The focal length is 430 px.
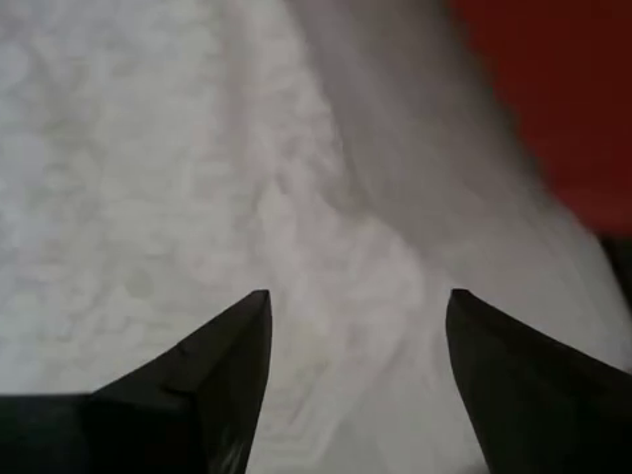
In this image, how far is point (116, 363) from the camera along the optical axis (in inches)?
9.43

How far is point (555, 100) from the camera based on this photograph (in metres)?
0.221

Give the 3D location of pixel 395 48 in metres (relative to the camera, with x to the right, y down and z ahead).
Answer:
(0.048, -0.115, 0.260)

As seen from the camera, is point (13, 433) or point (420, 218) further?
point (420, 218)

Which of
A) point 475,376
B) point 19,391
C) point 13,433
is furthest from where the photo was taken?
point 19,391

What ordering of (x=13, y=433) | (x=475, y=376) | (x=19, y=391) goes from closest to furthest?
(x=13, y=433) → (x=475, y=376) → (x=19, y=391)

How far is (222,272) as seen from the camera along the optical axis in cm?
24.9

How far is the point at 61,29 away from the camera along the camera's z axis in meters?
0.230

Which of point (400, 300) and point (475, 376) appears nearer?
point (475, 376)

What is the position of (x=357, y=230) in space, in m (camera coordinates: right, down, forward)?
(0.025, -0.004, 0.262)

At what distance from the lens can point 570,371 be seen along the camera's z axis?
65 mm

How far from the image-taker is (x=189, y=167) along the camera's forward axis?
0.244 meters

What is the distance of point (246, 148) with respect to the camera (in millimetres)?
249

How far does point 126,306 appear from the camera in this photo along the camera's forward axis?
240mm

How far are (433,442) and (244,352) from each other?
24.0cm

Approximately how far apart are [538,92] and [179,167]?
7.88 inches

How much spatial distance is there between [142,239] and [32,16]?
0.131 meters

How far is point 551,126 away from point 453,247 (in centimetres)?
8.8

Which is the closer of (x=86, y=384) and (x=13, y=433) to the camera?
(x=13, y=433)

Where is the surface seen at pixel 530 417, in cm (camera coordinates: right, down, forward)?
(3.5, 2.9, 6.9)

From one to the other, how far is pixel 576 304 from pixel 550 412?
0.260 metres

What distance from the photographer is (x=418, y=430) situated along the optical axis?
10.68 inches

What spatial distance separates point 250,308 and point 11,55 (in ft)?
0.748
